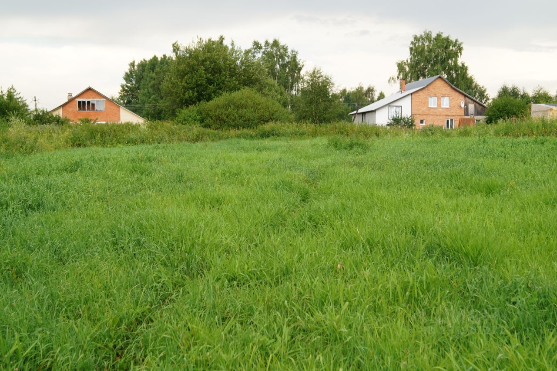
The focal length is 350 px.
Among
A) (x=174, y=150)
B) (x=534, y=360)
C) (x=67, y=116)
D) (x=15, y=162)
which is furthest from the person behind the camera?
(x=67, y=116)

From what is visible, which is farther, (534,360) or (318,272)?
(318,272)

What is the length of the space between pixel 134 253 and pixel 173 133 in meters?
16.6

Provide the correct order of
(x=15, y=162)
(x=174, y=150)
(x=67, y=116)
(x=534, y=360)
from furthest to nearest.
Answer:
1. (x=67, y=116)
2. (x=174, y=150)
3. (x=15, y=162)
4. (x=534, y=360)

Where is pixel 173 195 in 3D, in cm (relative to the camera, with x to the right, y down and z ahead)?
(-151, 14, 509)

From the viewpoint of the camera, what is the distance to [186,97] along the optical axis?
35156mm

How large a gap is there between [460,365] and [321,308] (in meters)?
0.81

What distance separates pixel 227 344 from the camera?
6.29 ft

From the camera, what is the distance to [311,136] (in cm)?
1934

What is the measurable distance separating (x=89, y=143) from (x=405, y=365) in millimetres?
17503

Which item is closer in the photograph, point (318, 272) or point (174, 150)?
point (318, 272)

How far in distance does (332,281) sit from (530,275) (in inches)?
50.5

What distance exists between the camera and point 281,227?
376 cm

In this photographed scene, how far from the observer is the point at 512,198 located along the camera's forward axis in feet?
13.9

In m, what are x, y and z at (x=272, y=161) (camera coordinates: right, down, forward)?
(-0.15, -0.57, 8.36)

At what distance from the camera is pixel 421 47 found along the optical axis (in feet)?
174

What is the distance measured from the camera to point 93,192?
5234 millimetres

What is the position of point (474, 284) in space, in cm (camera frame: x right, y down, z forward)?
(128, 65, 231)

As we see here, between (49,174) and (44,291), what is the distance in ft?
16.1

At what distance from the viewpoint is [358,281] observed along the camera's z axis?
8.03 ft

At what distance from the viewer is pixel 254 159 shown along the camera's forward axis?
887cm

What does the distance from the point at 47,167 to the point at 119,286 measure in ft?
19.2
